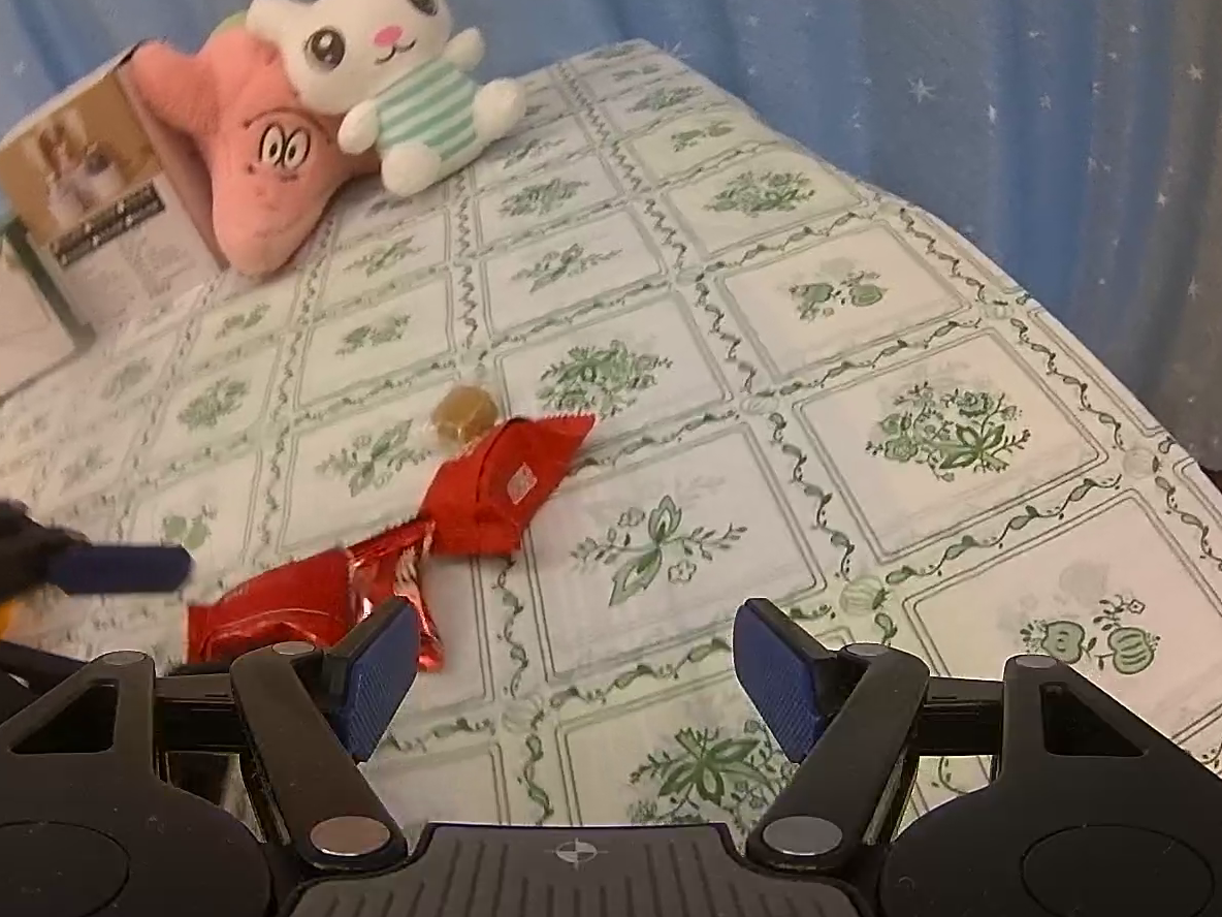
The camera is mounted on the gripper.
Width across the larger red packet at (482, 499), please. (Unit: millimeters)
31 mm
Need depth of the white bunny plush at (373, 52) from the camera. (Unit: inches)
18 in
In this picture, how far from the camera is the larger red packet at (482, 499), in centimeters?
25 cm
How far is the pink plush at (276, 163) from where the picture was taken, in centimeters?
49 cm
